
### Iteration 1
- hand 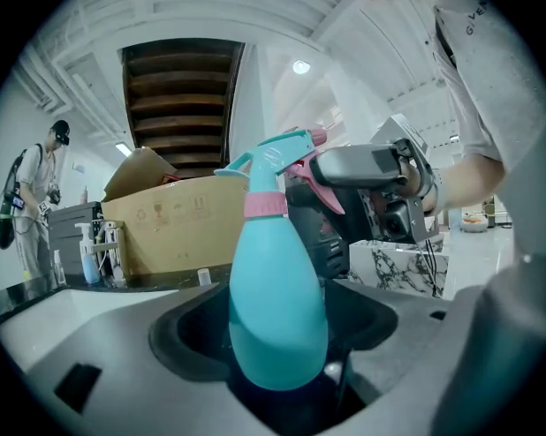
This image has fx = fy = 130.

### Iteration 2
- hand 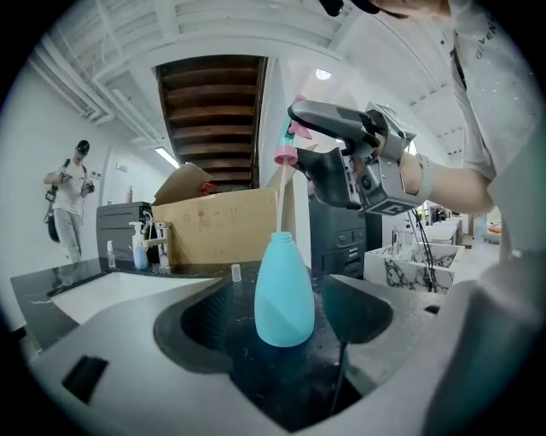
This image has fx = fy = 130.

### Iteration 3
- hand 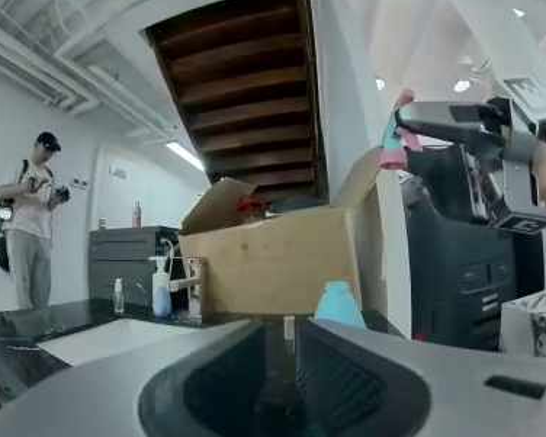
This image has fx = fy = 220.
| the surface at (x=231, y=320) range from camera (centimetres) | 55.6 |
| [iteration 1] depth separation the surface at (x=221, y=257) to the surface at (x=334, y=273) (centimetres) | 55.9 |
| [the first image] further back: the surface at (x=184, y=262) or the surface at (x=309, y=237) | surface at (x=309, y=237) |
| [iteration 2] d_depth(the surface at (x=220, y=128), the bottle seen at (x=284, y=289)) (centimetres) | 138.9 |
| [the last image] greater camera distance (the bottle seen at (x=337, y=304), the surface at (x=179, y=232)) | surface at (x=179, y=232) |
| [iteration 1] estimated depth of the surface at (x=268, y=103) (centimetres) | 72.3 |
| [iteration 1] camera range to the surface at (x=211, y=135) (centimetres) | 160.2 |
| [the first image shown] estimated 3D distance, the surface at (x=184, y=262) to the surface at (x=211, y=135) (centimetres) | 190.0 |
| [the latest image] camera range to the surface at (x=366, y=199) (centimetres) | 95.0 |
